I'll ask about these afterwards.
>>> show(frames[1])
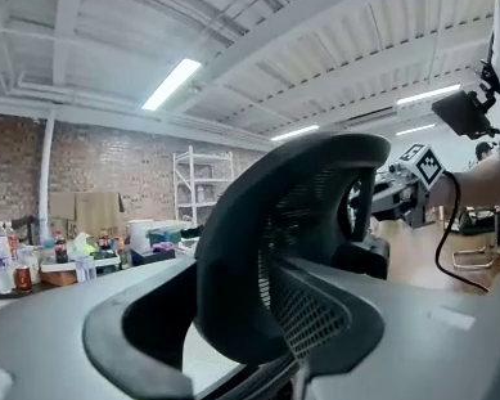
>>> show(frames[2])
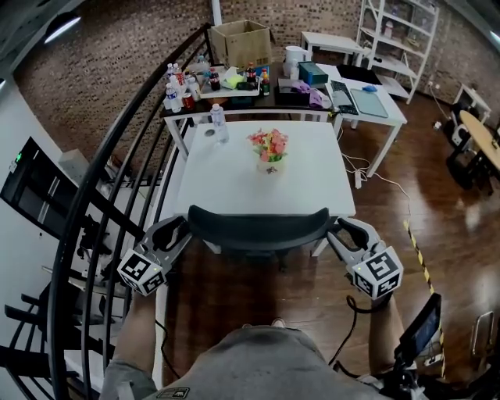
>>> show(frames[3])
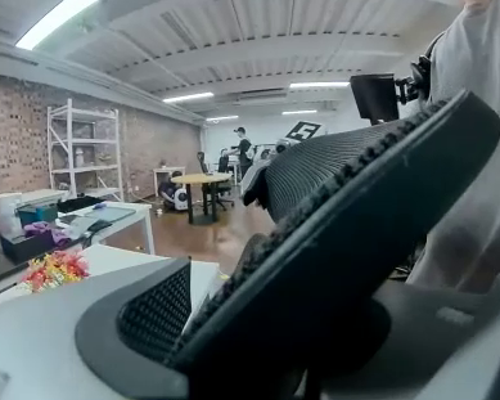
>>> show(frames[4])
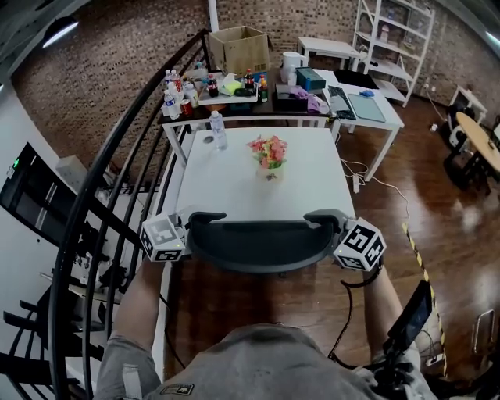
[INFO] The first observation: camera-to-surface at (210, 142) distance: 3.9 metres.
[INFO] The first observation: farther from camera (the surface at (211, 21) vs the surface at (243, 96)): The surface at (243, 96).
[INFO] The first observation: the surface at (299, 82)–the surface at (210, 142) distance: 2.2 metres.
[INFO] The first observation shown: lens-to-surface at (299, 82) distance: 2.9 metres.
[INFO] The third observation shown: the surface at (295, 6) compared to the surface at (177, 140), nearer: The surface at (295, 6).
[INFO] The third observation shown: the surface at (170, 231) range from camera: 2.7 metres.
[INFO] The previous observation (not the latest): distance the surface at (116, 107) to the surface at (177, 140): 1.7 metres.
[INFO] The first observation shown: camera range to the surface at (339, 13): 1.2 metres.
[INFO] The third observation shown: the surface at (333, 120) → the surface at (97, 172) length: 5.1 metres.
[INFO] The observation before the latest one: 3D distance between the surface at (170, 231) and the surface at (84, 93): 2.7 metres.
